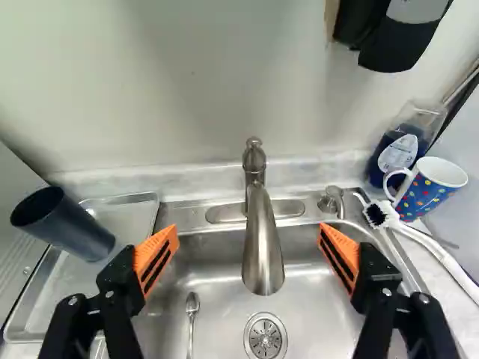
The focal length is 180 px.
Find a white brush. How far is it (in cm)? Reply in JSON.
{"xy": [429, 247], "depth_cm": 37.5}
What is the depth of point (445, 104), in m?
0.372
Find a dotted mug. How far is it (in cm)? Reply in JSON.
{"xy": [426, 190], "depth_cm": 35.1}
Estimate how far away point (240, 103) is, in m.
0.372
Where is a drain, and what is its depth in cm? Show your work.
Location: (266, 337)
Edge pixels: (243, 335), (287, 335)
Span in the image = 287 - 243 = 44 px
Actual span ~ 11.5 cm
Depth = focal length * actual span / span in the image = 180 * 11.5 / 44 = 47.0 cm
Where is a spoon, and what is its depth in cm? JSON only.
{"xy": [191, 305], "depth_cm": 50.1}
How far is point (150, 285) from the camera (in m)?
0.134
